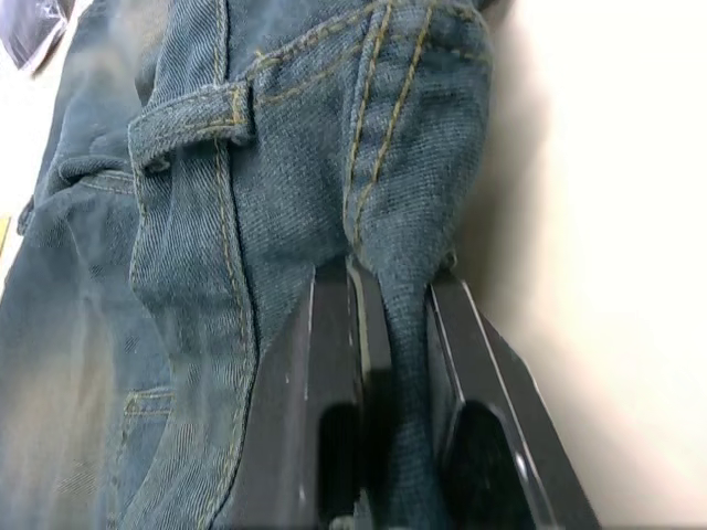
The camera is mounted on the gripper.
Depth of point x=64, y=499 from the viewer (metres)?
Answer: 0.18
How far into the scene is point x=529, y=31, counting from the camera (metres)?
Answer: 0.11
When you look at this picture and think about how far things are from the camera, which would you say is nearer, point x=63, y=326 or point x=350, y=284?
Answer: point x=350, y=284
